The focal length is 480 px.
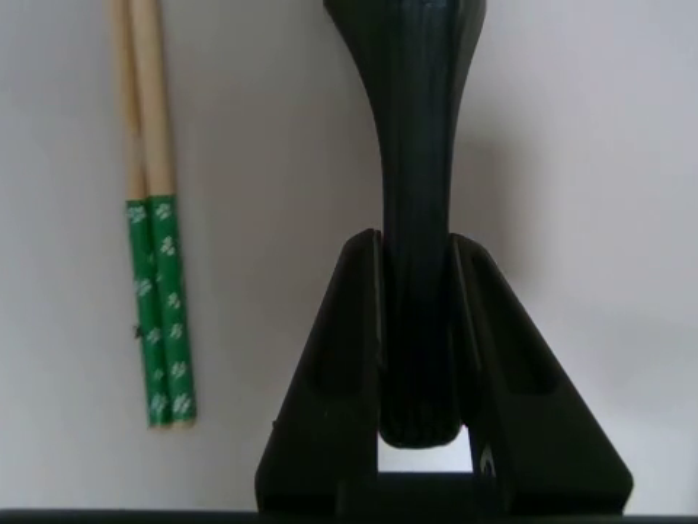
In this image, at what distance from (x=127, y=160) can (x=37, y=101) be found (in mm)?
32

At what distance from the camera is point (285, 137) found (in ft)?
0.506

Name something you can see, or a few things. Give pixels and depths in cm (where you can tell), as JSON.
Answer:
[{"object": "chopsticks", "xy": [149, 235], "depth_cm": 15.8}, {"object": "black utensil", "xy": [418, 217]}]

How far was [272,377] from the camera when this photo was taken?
0.546ft

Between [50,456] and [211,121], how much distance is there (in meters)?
0.131

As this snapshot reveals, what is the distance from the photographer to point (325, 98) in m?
0.152

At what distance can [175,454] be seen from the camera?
0.172 metres

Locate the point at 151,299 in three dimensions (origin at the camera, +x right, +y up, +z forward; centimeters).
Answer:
(-6.4, -1.2, 15.9)

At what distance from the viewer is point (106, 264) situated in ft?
0.529

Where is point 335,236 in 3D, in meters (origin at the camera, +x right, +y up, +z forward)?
(-0.004, 0.008, 0.159)

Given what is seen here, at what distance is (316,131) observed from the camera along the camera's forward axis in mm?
154

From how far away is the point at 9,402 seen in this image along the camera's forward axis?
0.171 m

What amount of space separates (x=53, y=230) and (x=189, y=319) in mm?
52

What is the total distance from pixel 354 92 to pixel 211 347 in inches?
3.83

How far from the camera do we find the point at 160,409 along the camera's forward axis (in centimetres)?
16.0
